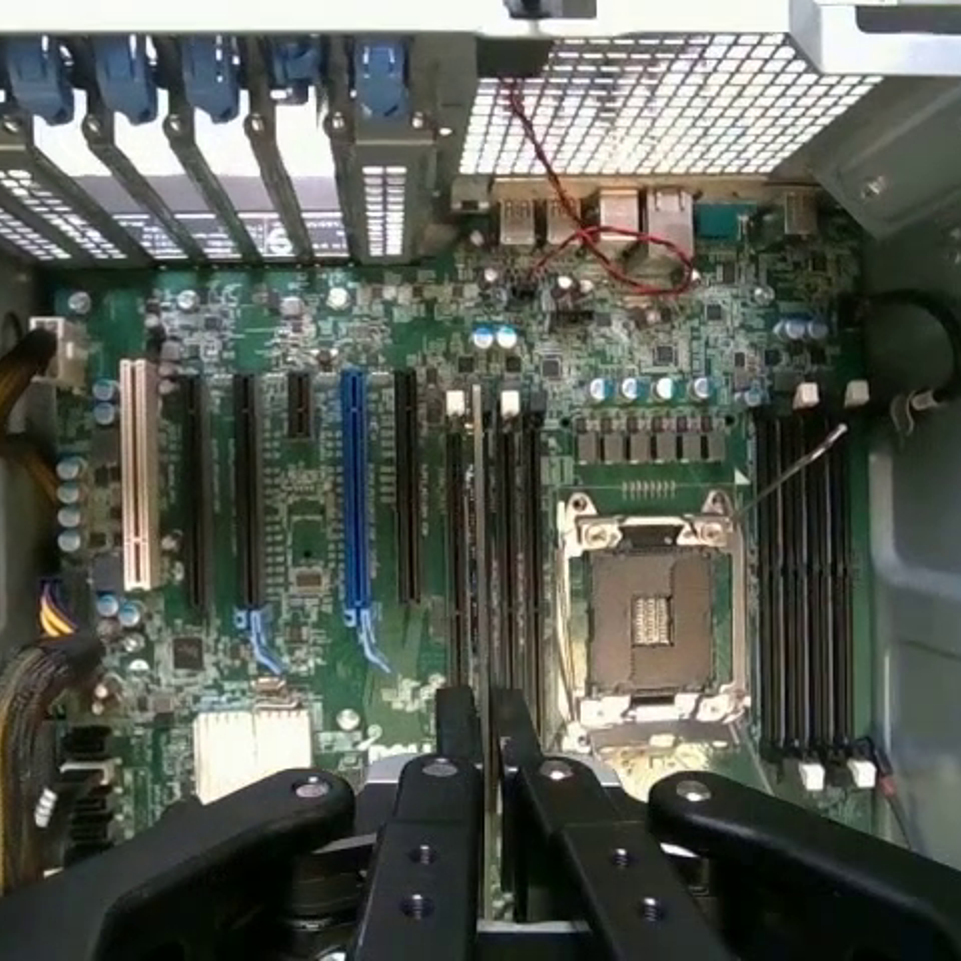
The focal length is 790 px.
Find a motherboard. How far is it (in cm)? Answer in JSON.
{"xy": [361, 489], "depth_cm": 30.2}
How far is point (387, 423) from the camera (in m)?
0.311
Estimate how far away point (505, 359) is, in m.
0.313
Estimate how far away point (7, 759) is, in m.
0.223
